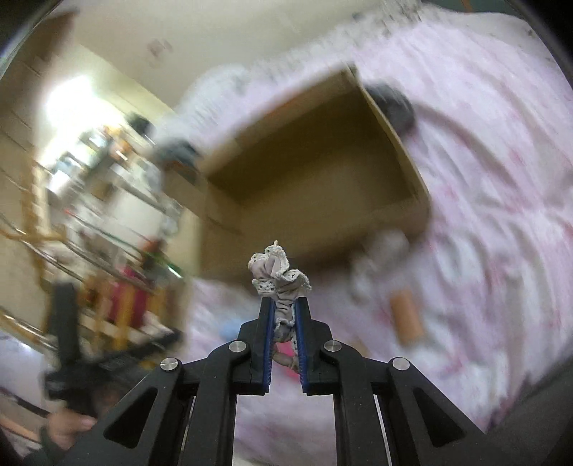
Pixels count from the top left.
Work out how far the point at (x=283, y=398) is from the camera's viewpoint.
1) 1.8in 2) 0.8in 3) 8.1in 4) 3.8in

3)

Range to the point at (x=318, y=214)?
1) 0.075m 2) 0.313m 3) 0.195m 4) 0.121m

2)

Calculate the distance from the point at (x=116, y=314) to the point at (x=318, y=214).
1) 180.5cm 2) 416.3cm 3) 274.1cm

1)

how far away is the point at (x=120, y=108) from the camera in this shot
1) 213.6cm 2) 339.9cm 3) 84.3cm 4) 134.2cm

1)

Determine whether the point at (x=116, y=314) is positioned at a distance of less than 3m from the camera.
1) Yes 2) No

1)

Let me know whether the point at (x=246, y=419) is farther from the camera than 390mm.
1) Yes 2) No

2)

